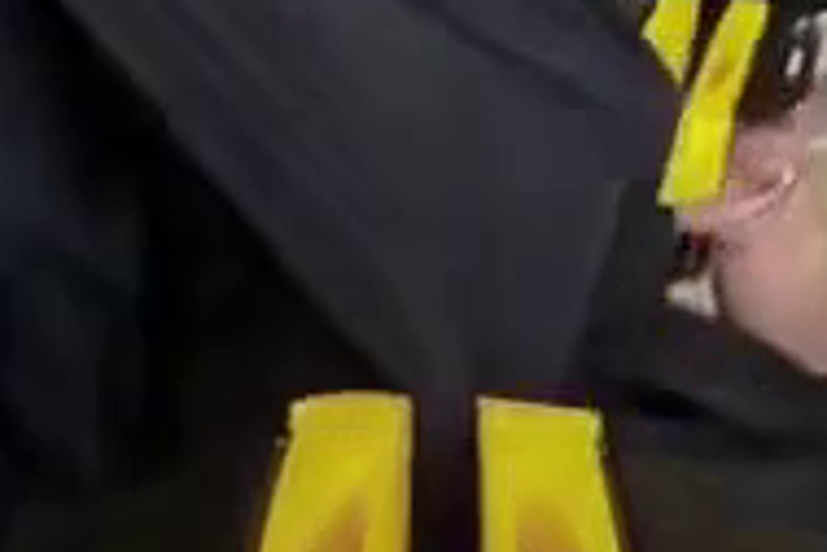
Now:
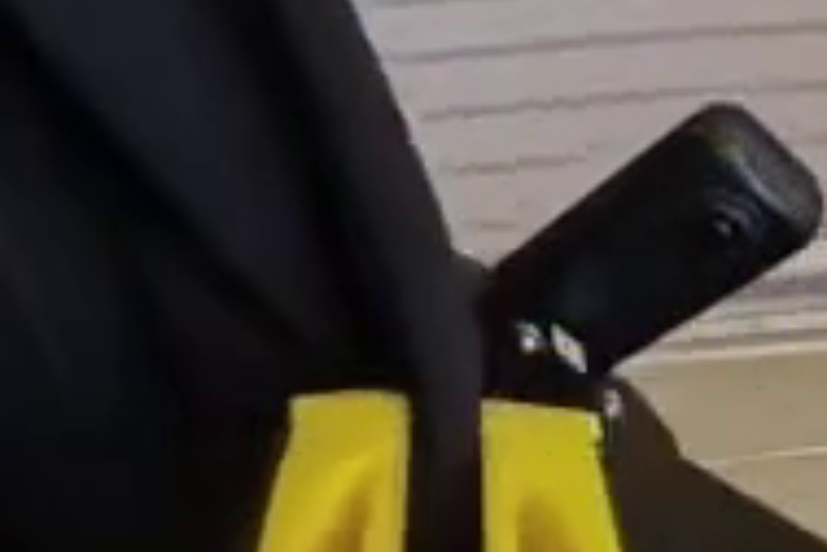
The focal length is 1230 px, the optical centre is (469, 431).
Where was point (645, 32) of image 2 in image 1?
out of view
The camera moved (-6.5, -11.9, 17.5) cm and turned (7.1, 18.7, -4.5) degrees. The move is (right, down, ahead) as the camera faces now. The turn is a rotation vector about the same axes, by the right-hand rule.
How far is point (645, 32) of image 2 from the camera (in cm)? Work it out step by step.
In image 1: out of view, so can't triangulate
Estimated depth ≈ 268.2 cm
